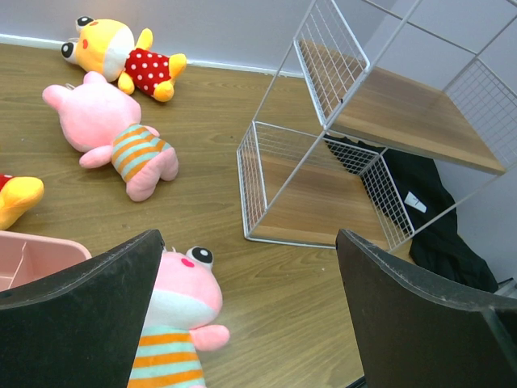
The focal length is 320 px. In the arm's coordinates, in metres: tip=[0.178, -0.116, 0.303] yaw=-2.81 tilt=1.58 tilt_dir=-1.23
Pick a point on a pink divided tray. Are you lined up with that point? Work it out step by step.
Pink divided tray: pixel (31, 258)
Where the gripper would land if it went straight down: (164, 354)
Error right in the picture ≈ -0.151 m
Error up in the picture ≈ 0.078 m
Picture right, in the arm's axes = (cos(yaw), sin(yaw)) = (cos(-2.81), sin(-2.81)) = (-0.946, -0.326)
Picture up, in the arm's axes = (-sin(yaw), cos(yaw)) = (0.326, -0.946)
Move = error right × picture right + error up × picture up = -0.151 × (-0.946, -0.326) + 0.078 × (0.326, -0.946) = (0.168, -0.025) m
Goal = tip + move = (0.178, -0.116) + (0.168, -0.025) = (0.346, -0.141) m
Distance to move = √(0.168² + (-0.025)²) = 0.170 m
Lined up (within 0.02 m)? 0.170 ≥ 0.02, so no
